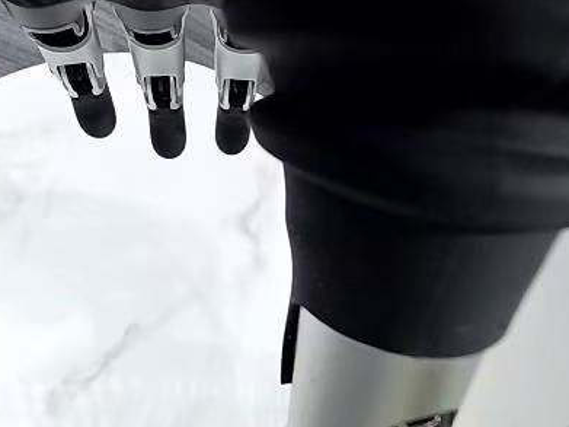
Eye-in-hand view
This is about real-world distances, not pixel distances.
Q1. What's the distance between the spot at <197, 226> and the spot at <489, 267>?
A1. Approx. 369 millimetres

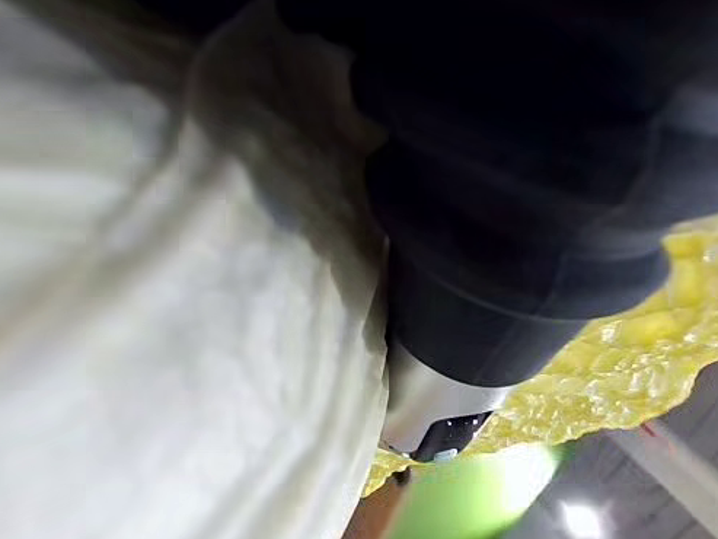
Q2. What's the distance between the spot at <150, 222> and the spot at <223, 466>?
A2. Approx. 56 millimetres

